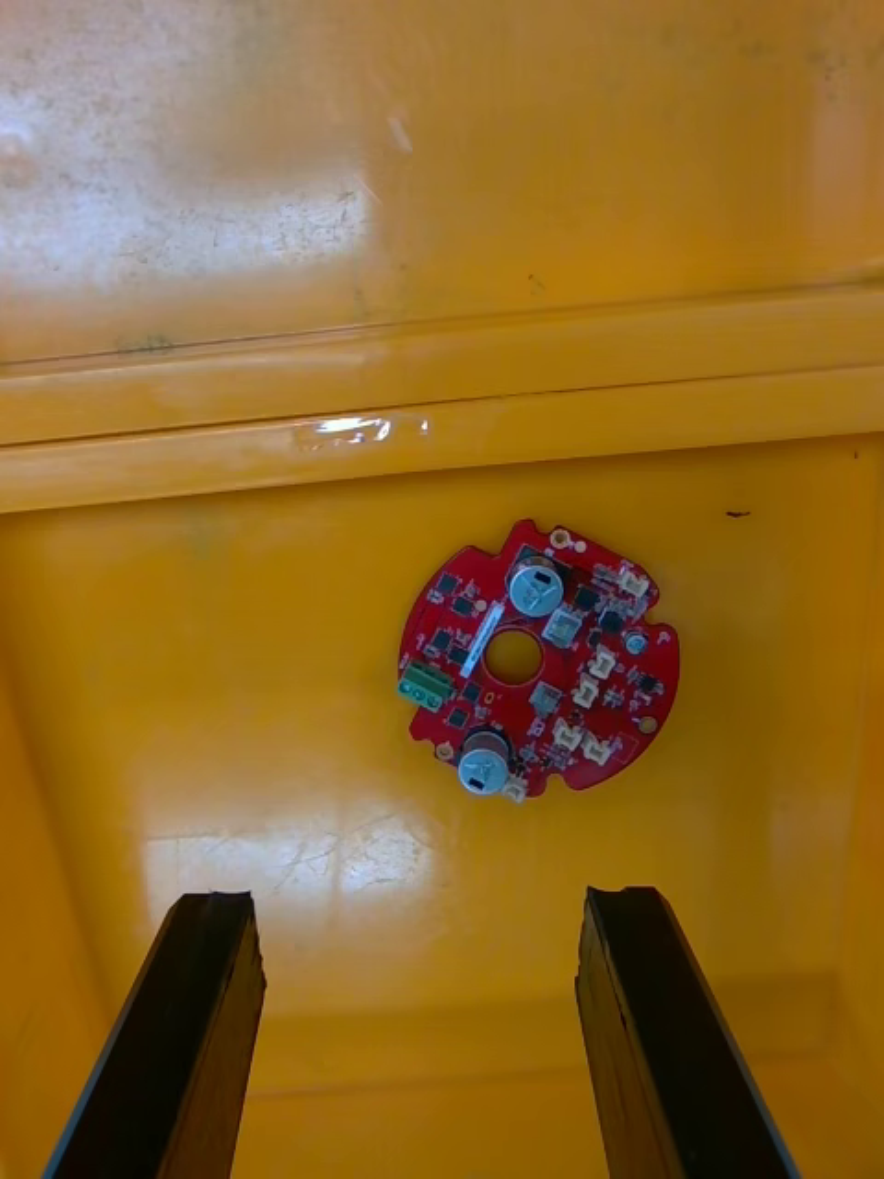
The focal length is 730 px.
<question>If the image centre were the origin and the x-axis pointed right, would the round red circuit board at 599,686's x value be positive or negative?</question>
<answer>positive</answer>
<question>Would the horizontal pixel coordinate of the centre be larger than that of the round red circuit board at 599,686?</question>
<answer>no</answer>
